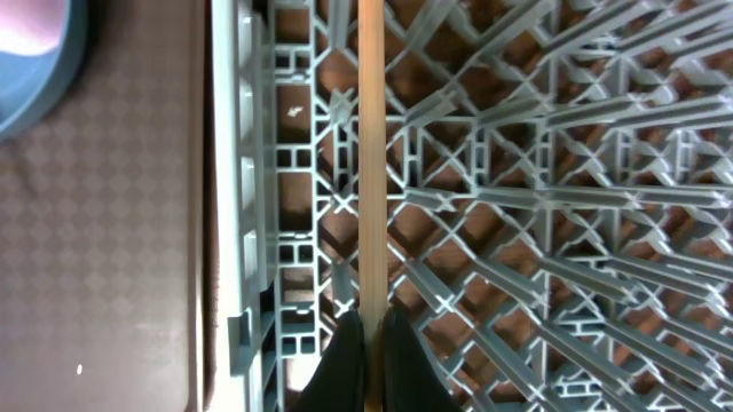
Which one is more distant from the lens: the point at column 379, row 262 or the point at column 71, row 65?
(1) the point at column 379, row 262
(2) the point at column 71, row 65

(2) the point at column 71, row 65

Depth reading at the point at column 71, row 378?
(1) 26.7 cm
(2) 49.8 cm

(1) 26.7 cm

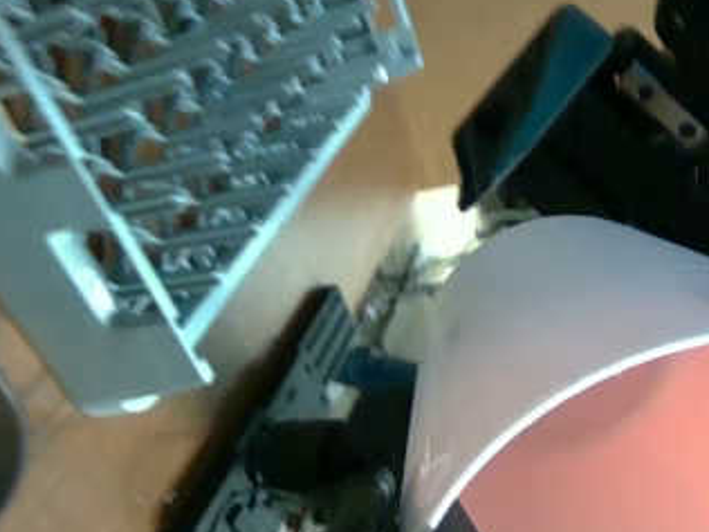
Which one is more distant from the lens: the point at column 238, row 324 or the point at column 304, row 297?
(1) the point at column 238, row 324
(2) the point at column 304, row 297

(2) the point at column 304, row 297

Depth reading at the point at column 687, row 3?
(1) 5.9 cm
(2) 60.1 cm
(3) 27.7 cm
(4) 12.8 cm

(3) 27.7 cm

